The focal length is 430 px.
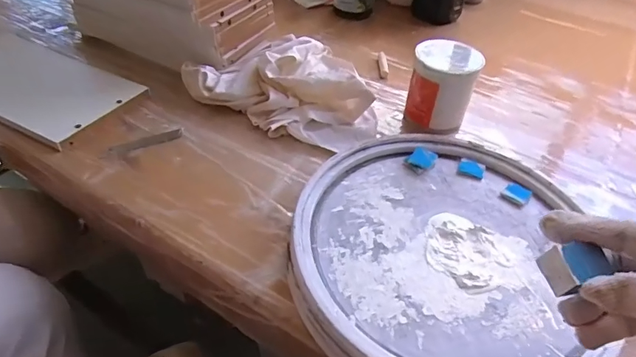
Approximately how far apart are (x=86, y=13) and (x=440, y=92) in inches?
22.28

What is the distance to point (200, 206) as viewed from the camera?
44.8cm

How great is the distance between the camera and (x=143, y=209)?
0.440 meters

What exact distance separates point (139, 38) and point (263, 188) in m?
0.367

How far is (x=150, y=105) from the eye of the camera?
1.906 ft

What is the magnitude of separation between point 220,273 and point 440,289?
0.196m

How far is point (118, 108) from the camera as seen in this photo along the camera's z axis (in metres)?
0.559

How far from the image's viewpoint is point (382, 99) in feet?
1.979

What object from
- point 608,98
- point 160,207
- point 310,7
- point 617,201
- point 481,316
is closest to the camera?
point 481,316

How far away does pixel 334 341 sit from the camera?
0.332m

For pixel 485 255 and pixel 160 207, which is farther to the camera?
pixel 160 207

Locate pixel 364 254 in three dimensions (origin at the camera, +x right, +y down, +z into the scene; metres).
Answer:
(0.043, 0.069, 0.392)

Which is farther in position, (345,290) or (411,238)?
(411,238)

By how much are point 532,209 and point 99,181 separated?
464mm

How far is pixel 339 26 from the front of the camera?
0.823 m

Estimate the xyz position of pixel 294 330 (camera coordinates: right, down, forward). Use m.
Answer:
(-0.020, 0.128, 0.361)

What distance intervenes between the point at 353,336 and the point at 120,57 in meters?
0.592

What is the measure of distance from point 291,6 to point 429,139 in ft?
1.701

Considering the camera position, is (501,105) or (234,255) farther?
(501,105)

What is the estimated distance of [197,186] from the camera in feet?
1.540

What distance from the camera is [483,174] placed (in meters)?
0.481

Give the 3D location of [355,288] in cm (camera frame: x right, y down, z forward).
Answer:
(3.2, 9.3, 36.6)

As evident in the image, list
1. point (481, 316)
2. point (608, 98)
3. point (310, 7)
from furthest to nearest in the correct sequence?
point (310, 7)
point (608, 98)
point (481, 316)
